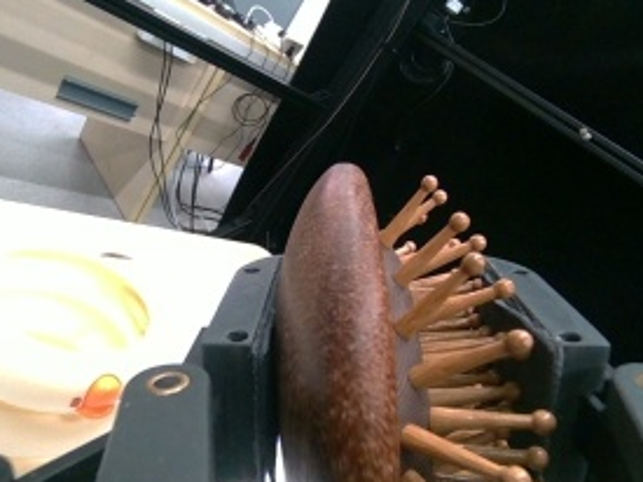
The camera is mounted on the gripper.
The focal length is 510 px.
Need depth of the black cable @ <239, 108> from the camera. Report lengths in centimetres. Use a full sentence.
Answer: The z-distance from the camera to the black cable @ <239, 108> is 166.9 cm.
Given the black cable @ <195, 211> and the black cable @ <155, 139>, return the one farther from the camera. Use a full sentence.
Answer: In this photo, of the black cable @ <195, 211> and the black cable @ <155, 139>, the more distant one is the black cable @ <195, 211>.
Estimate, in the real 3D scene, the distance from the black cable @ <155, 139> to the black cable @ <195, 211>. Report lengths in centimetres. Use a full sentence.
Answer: As the crow flies, the black cable @ <155, 139> to the black cable @ <195, 211> is 41.6 cm.
